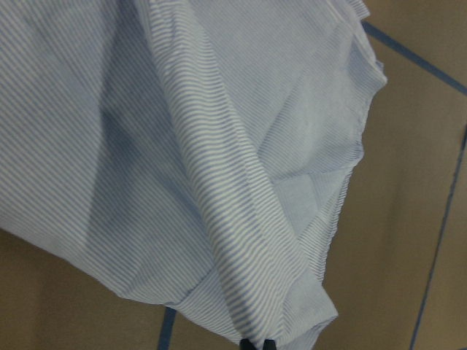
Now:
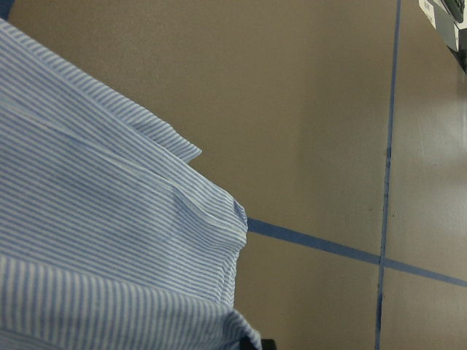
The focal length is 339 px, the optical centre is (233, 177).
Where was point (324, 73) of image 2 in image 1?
out of view
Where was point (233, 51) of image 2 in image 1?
out of view
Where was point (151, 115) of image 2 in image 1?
out of view
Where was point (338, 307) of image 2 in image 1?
[435, 120]
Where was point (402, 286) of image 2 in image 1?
out of view
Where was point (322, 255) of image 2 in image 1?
[429, 78]
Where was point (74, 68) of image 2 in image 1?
out of view
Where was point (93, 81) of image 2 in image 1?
out of view
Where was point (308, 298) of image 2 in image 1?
[416, 106]
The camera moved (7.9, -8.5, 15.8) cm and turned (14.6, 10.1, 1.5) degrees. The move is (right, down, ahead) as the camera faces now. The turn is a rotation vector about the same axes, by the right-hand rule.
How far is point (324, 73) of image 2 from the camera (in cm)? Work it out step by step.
Match in image 1: out of view, so can't triangulate
Depth by eye ≈ 33.9 cm
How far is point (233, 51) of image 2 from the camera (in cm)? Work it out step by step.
Match in image 1: out of view, so can't triangulate
Depth by eye ≈ 25.8 cm
